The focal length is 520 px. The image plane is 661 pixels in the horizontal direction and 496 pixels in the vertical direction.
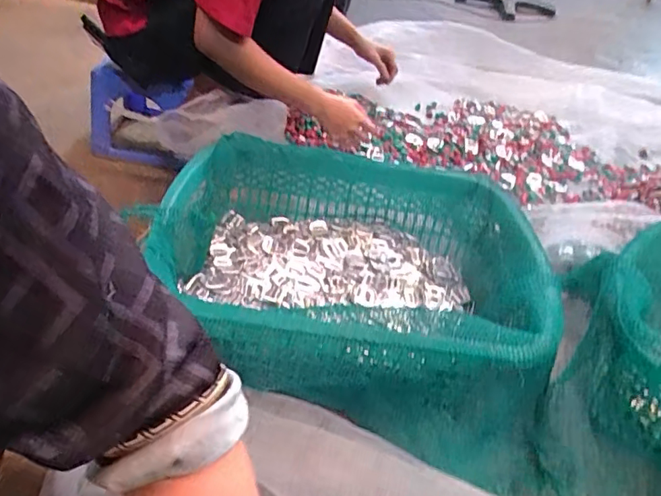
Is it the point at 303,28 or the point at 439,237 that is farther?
the point at 303,28

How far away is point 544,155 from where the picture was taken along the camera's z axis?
1234 millimetres

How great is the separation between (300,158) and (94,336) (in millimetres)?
591

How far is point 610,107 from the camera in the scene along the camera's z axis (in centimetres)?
173.4

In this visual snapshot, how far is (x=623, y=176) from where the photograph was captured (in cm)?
121.1

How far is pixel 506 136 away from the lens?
1226 mm

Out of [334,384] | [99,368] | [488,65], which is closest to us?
[99,368]

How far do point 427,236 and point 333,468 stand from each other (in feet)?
1.50

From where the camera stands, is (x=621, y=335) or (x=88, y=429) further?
(x=621, y=335)

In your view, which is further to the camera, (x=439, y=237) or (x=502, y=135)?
(x=502, y=135)

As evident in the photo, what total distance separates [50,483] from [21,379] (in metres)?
0.39

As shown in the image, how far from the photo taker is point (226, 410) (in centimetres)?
28.5

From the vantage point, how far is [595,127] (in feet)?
4.62

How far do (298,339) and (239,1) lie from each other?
57.2cm

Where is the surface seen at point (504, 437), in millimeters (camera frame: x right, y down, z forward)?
(193, 211, 597)

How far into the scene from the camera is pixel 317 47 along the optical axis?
1.09 metres

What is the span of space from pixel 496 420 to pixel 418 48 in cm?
129.3

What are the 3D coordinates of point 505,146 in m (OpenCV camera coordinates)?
(0.387, -0.226, 1.192)

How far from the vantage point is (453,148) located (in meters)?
1.16

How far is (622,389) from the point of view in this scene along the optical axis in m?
0.61

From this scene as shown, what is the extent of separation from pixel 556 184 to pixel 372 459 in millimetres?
880

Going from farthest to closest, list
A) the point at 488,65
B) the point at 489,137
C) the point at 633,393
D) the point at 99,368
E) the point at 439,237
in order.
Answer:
1. the point at 488,65
2. the point at 489,137
3. the point at 439,237
4. the point at 633,393
5. the point at 99,368

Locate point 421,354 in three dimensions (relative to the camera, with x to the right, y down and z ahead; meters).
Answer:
(0.089, 0.104, 0.519)
